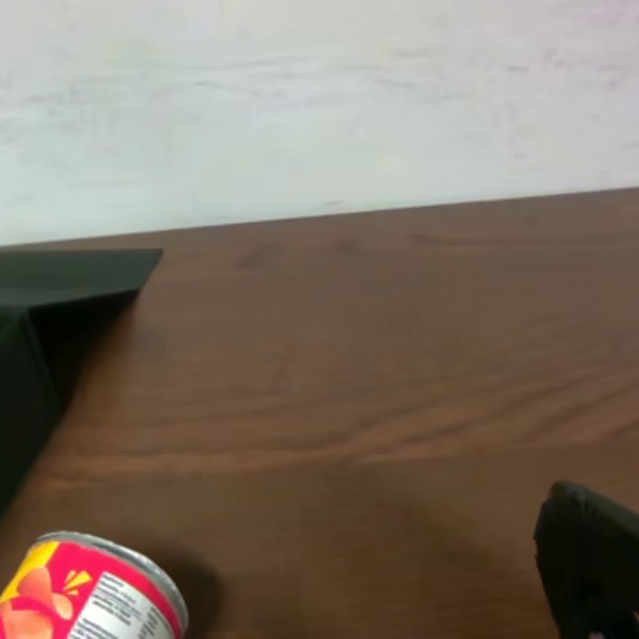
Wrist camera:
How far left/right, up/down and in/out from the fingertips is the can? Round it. Left 5 centimetres; down 9 centimetres; forward 6 centimetres
